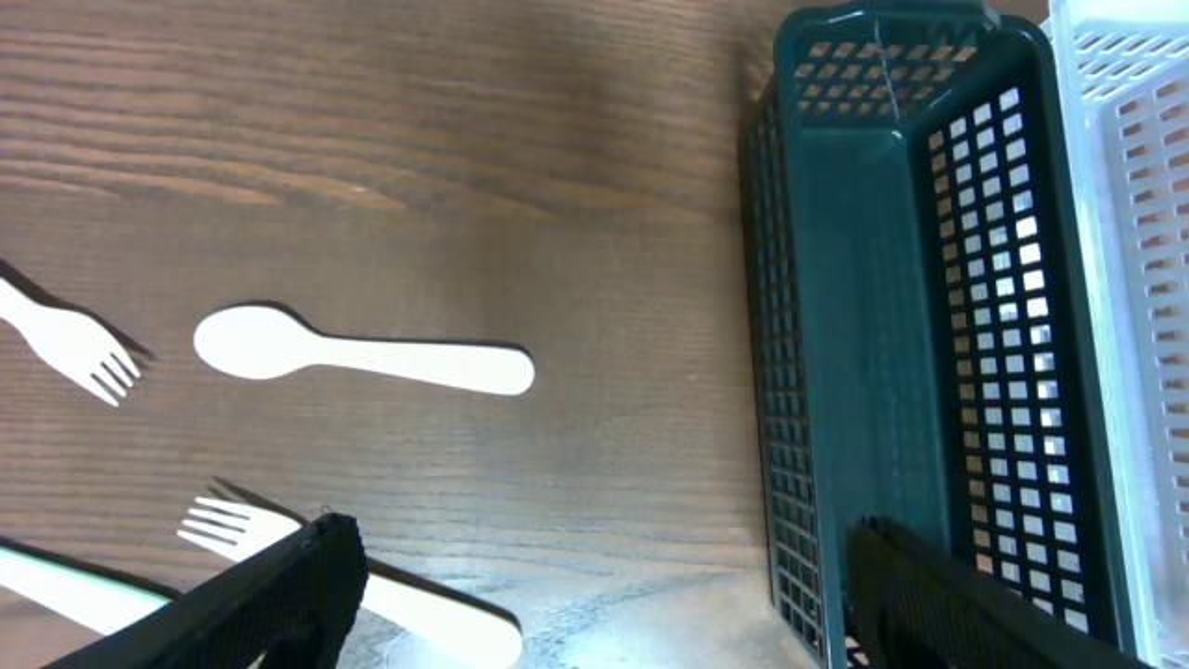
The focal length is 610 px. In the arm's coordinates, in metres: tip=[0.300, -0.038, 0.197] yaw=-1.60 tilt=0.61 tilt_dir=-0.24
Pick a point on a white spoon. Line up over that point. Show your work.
White spoon: at (253, 342)
Going straight down, the gripper lands at: (534, 460)
Error right in the picture ≈ -0.137 m
Error up in the picture ≈ 0.054 m
Picture right, in the arm's axes = (cos(yaw), sin(yaw)) = (cos(-1.60), sin(-1.60)) = (-0.029, -1.000)
Picture up, in the arm's axes = (-sin(yaw), cos(yaw)) = (1.000, -0.029)
Move = error right · picture right + error up · picture up = -0.137 · (-0.029, -1.000) + 0.054 · (1.000, -0.029) = (0.058, 0.135) m
Target = tip + move = (0.300, -0.038) + (0.058, 0.135) = (0.358, 0.097) m
Length of the move = √(0.058² + 0.135²) = 0.147 m
Lined up to begin with (within 0.02 m)? 0.147 ≥ 0.02, so no
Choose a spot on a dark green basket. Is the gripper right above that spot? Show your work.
Dark green basket: at (926, 378)
Going straight down, the gripper lands at: (534, 460)
Error right in the picture ≈ 0.211 m
Error up in the picture ≈ 0.045 m
Picture right, in the arm's axes = (cos(yaw), sin(yaw)) = (cos(-1.60), sin(-1.60)) = (-0.029, -1.000)
Picture up, in the arm's axes = (-sin(yaw), cos(yaw)) = (1.000, -0.029)
Move = error right · picture right + error up · picture up = 0.211 · (-0.029, -1.000) + 0.045 · (1.000, -0.029) = (0.039, -0.212) m
Target = tip + move = (0.300, -0.038) + (0.039, -0.212) = (0.339, -0.250) m
Length of the move = √(0.039² + (-0.212)²) = 0.216 m
Lined up (within 0.02 m)? 0.216 ≥ 0.02, so no
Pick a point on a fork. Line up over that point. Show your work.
Fork: at (67, 337)
Going straight down, the gripper lands at: (534, 460)
Error right in the picture ≈ -0.217 m
Error up in the picture ≈ 0.055 m
Picture right, in the arm's axes = (cos(yaw), sin(yaw)) = (cos(-1.60), sin(-1.60)) = (-0.029, -1.000)
Picture up, in the arm's axes = (-sin(yaw), cos(yaw)) = (1.000, -0.029)
Move = error right · picture right + error up · picture up = -0.217 · (-0.029, -1.000) + 0.055 · (1.000, -0.029) = (0.061, 0.215) m
Target = tip + move = (0.300, -0.038) + (0.061, 0.215) = (0.361, 0.177) m
Length of the move = √(0.061² + 0.215²) = 0.223 m
Lined up to begin with (within 0.02 m)? 0.223 ≥ 0.02, so no
